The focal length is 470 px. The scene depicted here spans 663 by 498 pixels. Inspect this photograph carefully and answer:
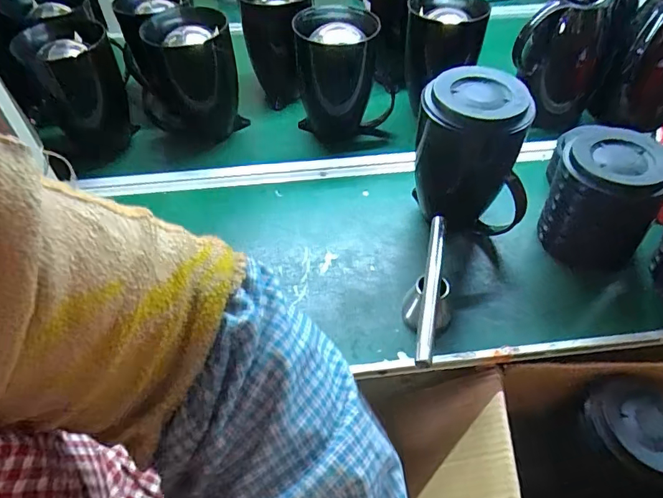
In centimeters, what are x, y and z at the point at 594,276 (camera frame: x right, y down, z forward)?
(35.3, 3.6, 62.8)

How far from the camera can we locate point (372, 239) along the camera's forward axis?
2.173 ft

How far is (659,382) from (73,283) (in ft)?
2.07

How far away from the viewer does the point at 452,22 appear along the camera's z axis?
2.609ft

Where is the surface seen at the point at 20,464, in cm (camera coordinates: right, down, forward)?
(-13.6, 9.4, 20.9)

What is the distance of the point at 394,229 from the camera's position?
0.68 metres

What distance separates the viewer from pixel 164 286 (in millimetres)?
212

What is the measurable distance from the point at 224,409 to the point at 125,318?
0.195ft

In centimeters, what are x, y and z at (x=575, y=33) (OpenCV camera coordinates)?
(39.9, -35.3, 75.6)

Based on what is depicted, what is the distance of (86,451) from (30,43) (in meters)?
0.63

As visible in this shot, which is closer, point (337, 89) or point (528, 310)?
point (528, 310)

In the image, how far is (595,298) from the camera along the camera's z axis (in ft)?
2.00

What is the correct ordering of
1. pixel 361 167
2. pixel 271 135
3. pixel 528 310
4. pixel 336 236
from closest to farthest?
pixel 528 310 → pixel 336 236 → pixel 361 167 → pixel 271 135

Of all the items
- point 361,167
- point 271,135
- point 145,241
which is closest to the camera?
point 145,241

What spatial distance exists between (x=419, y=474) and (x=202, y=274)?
1.457 feet

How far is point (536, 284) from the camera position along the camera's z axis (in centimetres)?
61.0

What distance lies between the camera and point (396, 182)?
0.74 metres

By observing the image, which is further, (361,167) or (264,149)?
(264,149)

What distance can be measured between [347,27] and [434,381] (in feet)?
1.76

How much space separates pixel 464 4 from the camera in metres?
0.82

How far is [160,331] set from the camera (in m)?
0.21

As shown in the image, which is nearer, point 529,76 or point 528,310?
point 528,310

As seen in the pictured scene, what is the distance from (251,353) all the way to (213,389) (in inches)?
0.92
